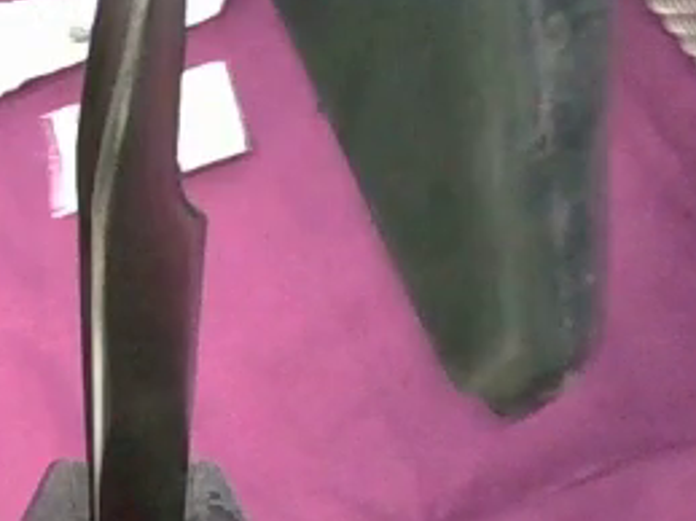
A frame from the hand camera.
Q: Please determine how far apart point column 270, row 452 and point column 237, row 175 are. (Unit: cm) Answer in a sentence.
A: Point column 237, row 175 lies at a distance from point column 270, row 452 of about 10.5 centimeters.
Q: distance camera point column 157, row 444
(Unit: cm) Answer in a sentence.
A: Relative to the camera, point column 157, row 444 sits at a depth of 11.4 centimeters.
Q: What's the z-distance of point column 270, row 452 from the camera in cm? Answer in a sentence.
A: In this image, the depth of point column 270, row 452 is roughly 34.4 centimeters.
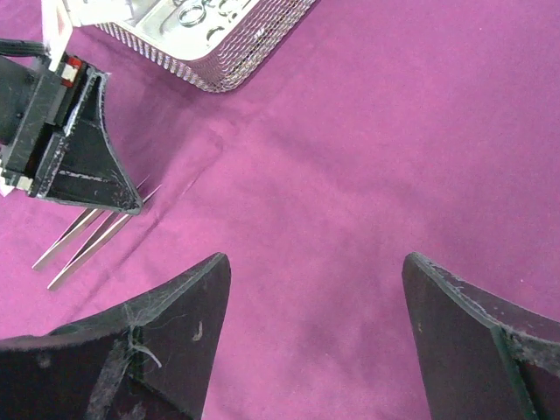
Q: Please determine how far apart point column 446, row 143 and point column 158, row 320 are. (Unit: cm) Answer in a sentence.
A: Point column 158, row 320 lies at a distance from point column 446, row 143 of about 29.2 centimeters.
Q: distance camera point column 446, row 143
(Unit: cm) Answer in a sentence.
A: Relative to the camera, point column 446, row 143 sits at a depth of 31.0 centimeters.
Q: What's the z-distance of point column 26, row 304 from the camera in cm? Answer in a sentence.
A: In this image, the depth of point column 26, row 304 is roughly 35.9 centimeters.
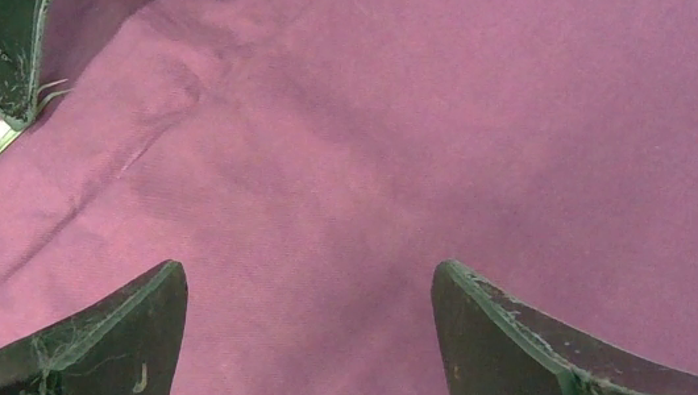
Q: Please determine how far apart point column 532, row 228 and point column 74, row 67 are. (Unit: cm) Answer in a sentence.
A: Point column 74, row 67 lies at a distance from point column 532, row 228 of about 26.3 centimeters.
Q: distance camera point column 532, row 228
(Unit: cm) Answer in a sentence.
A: Relative to the camera, point column 532, row 228 sits at a depth of 27.7 centimeters.
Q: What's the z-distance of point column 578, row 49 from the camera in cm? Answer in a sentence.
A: In this image, the depth of point column 578, row 49 is roughly 30.4 centimeters.
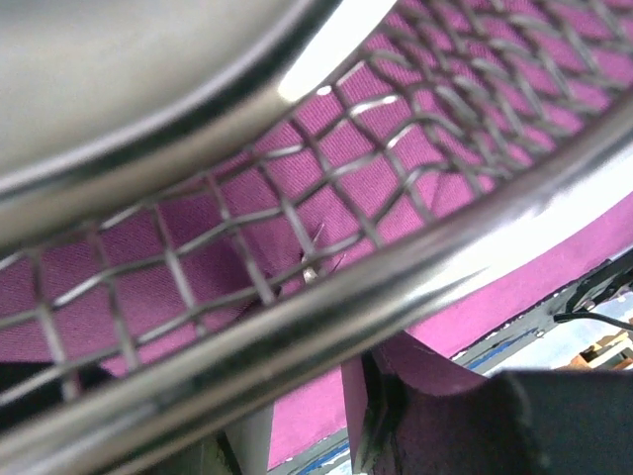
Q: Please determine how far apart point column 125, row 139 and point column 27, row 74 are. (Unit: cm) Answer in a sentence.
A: Point column 27, row 74 lies at a distance from point column 125, row 139 of about 1.9 centimeters.
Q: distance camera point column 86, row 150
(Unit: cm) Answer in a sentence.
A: Relative to the camera, point column 86, row 150 sits at a depth of 8.3 centimeters.
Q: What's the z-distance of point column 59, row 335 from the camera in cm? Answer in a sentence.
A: In this image, the depth of point column 59, row 335 is roughly 11.1 centimeters.
